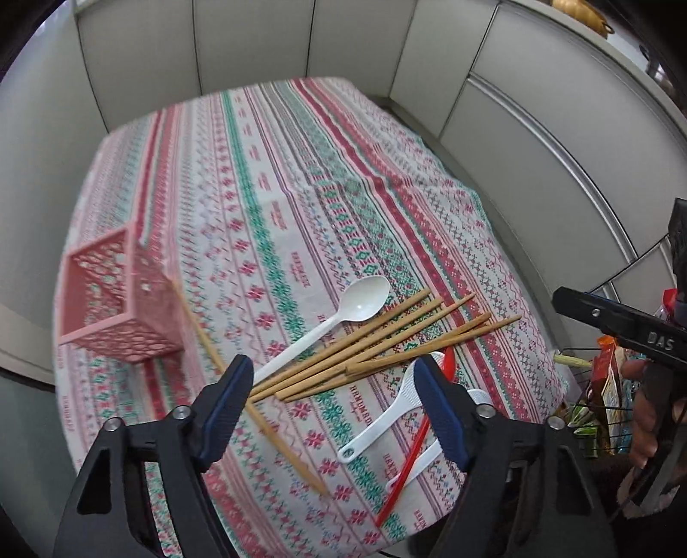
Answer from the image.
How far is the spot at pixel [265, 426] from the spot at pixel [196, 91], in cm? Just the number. 104.5
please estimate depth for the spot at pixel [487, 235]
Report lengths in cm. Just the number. 32.6
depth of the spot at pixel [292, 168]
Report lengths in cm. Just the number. 32.9
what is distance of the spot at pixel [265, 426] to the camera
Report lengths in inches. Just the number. 7.6
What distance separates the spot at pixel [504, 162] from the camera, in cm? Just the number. 61.5
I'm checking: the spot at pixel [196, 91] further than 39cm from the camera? Yes.
